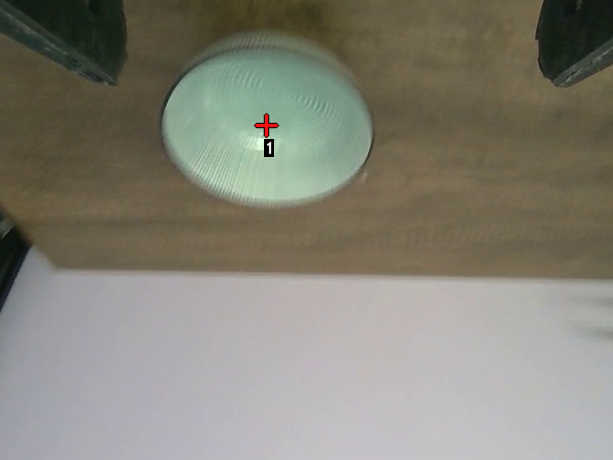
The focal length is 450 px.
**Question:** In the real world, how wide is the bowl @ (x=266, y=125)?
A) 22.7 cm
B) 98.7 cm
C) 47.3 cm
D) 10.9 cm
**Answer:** D

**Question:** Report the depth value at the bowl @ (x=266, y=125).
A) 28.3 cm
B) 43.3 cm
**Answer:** A

